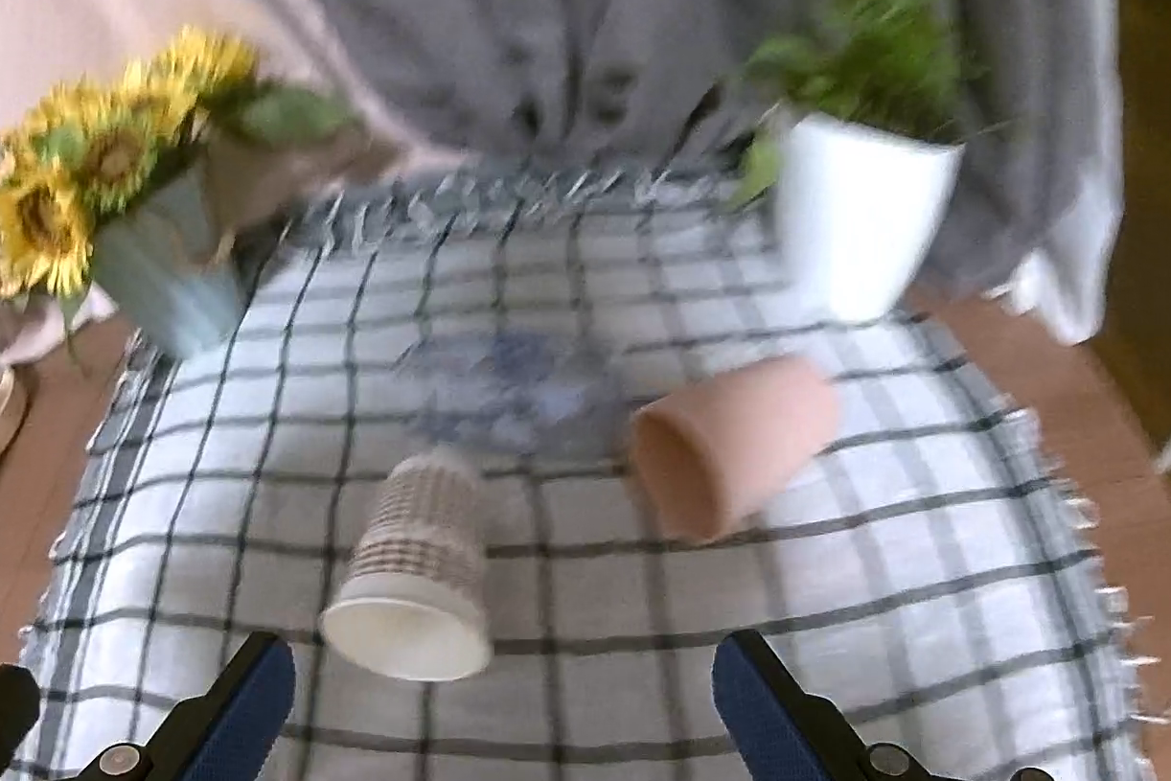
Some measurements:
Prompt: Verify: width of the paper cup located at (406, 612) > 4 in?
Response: no

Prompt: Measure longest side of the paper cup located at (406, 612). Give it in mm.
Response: I'd put the paper cup located at (406, 612) at 102 mm.

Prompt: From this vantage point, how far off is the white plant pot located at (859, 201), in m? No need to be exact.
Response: Maybe 0.30 m.

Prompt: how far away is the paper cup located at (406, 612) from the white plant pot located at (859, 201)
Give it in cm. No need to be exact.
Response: Looks like 36 cm.

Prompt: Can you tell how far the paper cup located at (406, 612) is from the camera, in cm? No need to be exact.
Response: About 23 cm from the camera.

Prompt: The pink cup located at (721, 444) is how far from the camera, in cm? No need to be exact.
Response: Approximately 25 cm.

